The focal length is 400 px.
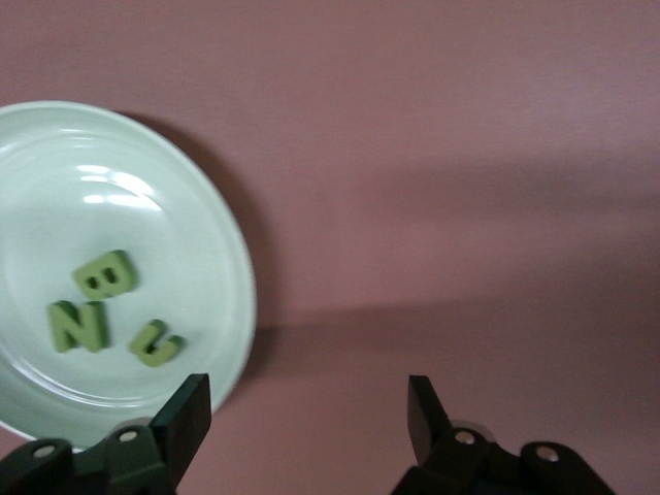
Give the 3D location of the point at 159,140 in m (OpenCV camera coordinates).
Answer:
(-0.085, -0.054, 0.194)

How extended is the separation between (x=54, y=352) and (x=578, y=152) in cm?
33.2

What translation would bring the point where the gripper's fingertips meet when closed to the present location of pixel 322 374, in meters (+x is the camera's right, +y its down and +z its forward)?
(0.003, 0.014, 0.083)

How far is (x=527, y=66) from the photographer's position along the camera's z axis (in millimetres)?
207

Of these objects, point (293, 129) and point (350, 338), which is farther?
point (350, 338)

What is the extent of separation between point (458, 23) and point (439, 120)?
4.9 cm

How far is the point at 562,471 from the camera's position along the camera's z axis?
9.4 cm

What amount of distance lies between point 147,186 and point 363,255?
128 mm

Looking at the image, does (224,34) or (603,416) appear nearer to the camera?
(224,34)

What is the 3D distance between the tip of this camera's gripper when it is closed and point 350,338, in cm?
8.1

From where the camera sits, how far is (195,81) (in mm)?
217

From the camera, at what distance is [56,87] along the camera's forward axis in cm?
22.1

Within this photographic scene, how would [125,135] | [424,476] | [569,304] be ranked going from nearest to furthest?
1. [424,476]
2. [125,135]
3. [569,304]

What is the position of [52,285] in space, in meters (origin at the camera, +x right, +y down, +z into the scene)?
(-0.171, 0.020, 0.241)

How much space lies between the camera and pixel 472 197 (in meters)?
0.222

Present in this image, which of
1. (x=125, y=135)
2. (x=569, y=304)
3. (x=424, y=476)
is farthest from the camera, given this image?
(x=569, y=304)

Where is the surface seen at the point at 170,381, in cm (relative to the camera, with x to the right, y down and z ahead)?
(-10.1, 8.1, 24.8)

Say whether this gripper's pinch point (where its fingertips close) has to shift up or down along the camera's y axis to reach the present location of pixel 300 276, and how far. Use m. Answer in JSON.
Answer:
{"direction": "up", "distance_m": 0.048}

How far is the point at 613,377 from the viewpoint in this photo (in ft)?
0.784

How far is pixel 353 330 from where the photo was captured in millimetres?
240

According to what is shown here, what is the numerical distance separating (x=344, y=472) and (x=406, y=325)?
110mm

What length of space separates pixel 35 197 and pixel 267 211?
0.136 metres

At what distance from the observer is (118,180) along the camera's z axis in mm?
225

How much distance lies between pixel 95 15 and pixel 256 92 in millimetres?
95

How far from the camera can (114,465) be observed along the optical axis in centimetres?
9.6

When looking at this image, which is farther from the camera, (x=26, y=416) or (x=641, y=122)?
(x=26, y=416)

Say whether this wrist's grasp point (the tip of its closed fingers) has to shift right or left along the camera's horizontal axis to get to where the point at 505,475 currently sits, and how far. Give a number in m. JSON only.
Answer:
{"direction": "right", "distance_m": 0.054}
